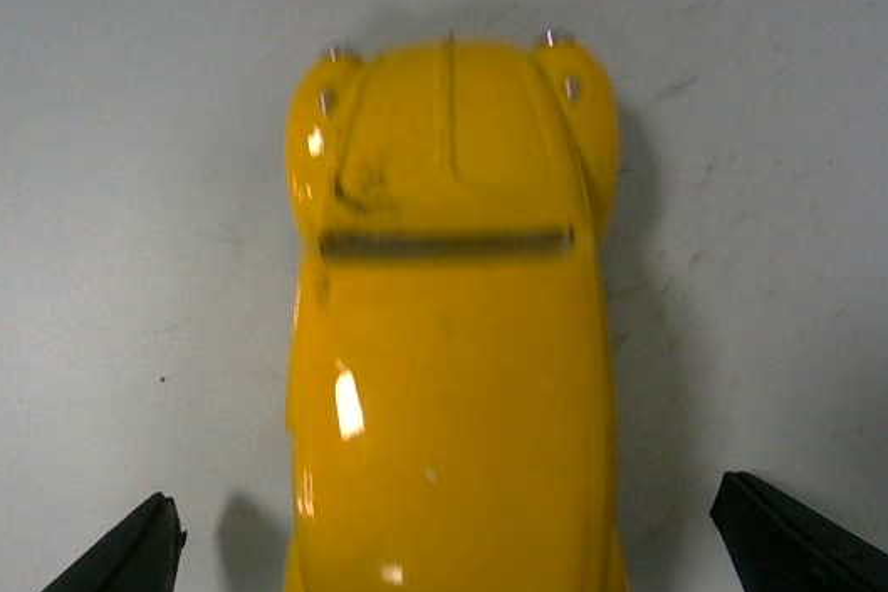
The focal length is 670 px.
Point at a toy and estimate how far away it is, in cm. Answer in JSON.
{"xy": [457, 577], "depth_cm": 7.5}
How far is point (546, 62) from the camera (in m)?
0.089
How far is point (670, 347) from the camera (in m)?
0.103
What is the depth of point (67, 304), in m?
0.113
